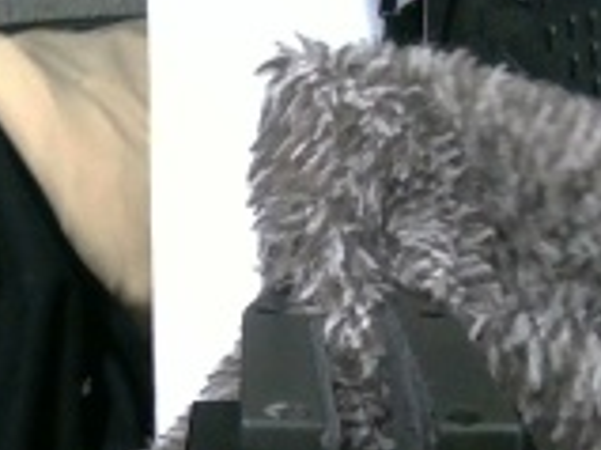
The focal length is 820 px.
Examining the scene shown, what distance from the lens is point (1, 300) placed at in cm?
25.1

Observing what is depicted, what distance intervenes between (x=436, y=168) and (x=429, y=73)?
0.019 metres

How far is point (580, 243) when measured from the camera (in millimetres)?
131

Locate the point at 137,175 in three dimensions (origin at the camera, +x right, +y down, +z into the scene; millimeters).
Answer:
(-60, -18, 305)

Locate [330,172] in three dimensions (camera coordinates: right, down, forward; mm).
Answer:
(5, -8, 133)

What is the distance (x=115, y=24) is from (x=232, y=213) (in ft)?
0.689

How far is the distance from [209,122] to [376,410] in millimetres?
106

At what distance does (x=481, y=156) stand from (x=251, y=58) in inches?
2.92

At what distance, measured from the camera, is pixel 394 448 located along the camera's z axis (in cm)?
9.1

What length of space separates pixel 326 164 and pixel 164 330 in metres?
0.054

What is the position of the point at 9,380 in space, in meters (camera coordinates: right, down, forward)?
(-0.088, 0.047, 0.241)

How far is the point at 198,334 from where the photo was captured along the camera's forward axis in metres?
0.164

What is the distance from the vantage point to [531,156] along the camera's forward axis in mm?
142

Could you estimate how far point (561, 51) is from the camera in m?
0.181

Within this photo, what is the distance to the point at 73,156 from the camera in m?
0.298

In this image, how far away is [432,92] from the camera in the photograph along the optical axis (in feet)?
0.473

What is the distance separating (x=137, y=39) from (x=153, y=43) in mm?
150

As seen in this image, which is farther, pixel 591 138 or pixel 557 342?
pixel 591 138

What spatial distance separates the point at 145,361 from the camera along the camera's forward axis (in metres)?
0.282
